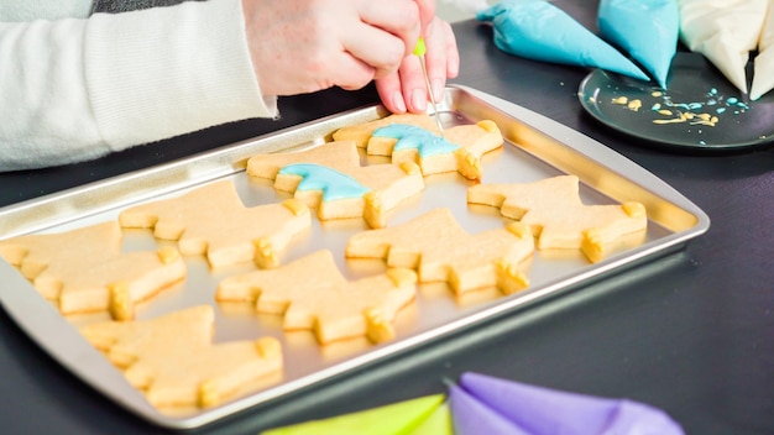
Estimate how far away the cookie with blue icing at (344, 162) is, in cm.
102.5
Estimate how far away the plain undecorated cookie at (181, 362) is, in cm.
86.7
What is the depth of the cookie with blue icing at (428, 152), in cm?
106.7
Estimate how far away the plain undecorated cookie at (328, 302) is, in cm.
90.9
